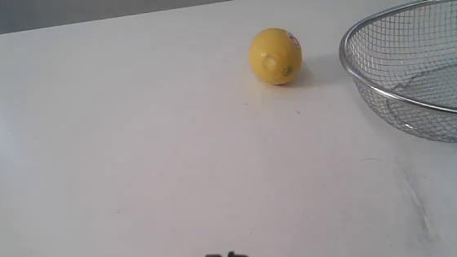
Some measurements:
Any idea how wide the yellow lemon @ <275, 50> is? Answer: It measures about 0.058 m.
